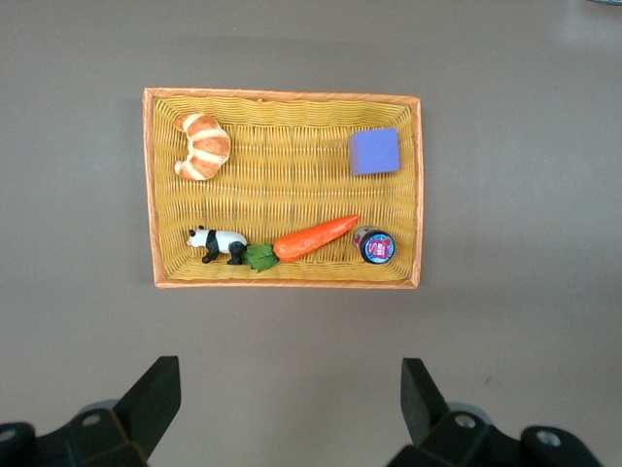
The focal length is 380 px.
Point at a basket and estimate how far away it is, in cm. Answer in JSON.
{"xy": [286, 182], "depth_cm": 60.4}
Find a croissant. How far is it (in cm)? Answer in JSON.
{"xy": [208, 140], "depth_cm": 54.3}
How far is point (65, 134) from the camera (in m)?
0.578
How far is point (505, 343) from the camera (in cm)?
65.6
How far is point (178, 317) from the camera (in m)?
0.615
